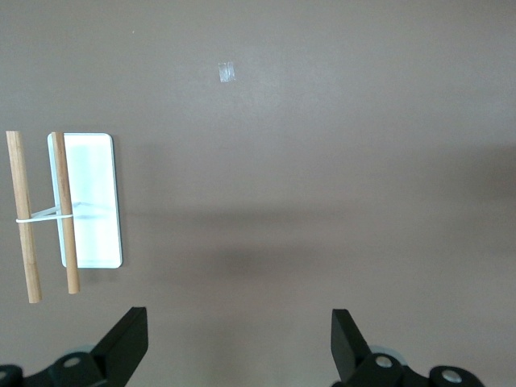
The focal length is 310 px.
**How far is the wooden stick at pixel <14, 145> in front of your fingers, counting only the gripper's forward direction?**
24.9 cm from the fingertips.

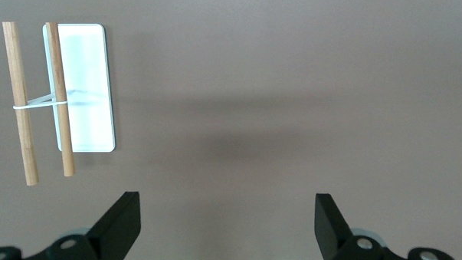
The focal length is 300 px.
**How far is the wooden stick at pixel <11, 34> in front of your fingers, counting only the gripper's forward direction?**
24.8 cm from the fingertips.

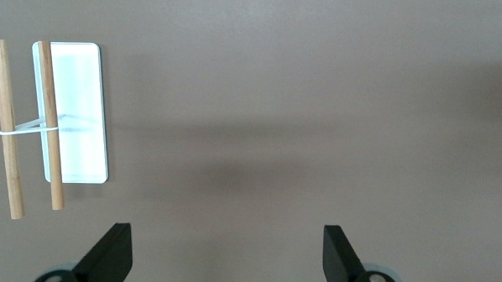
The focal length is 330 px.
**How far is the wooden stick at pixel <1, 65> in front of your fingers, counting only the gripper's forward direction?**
25.1 cm from the fingertips.

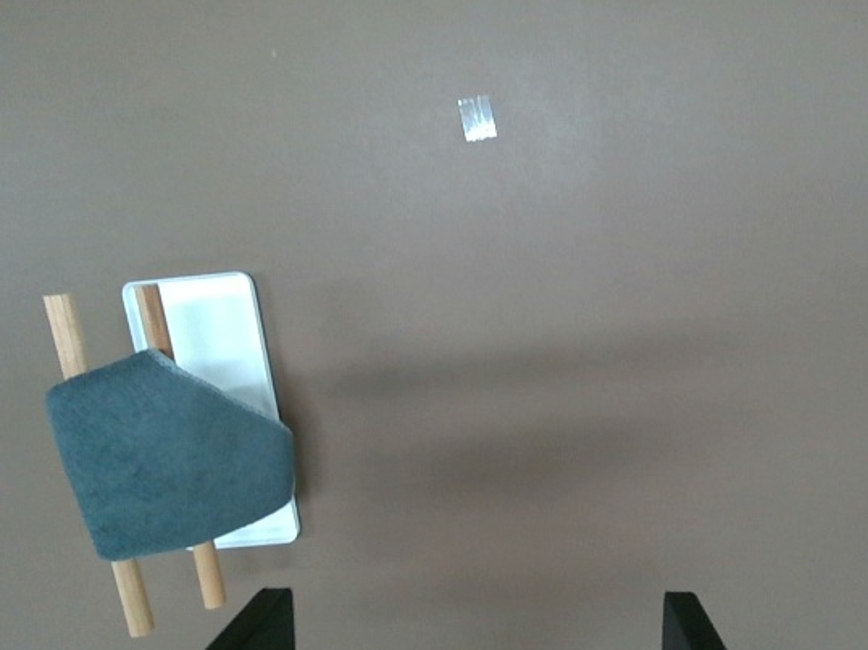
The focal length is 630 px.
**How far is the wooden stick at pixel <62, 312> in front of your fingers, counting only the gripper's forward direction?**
23.2 cm from the fingertips.

